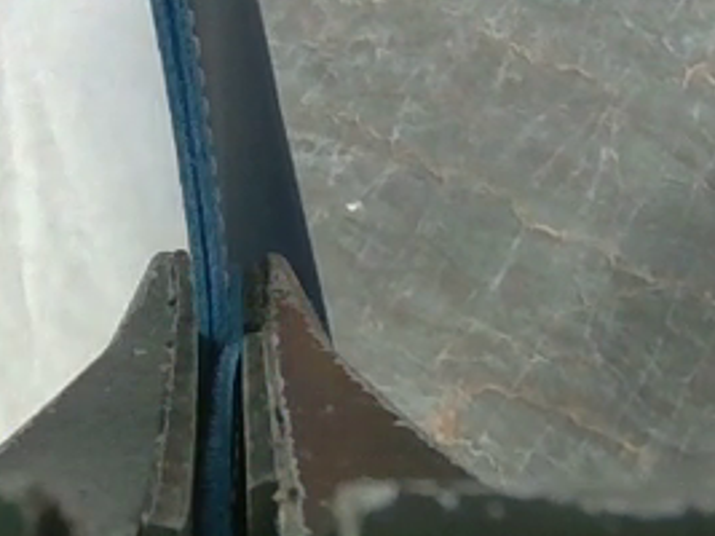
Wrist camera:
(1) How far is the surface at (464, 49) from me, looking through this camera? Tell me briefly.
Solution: 45.0 centimetres.
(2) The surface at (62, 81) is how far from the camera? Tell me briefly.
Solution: 17.3 centimetres or so.
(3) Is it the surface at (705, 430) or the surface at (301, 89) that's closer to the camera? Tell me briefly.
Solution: Closer: the surface at (705, 430)
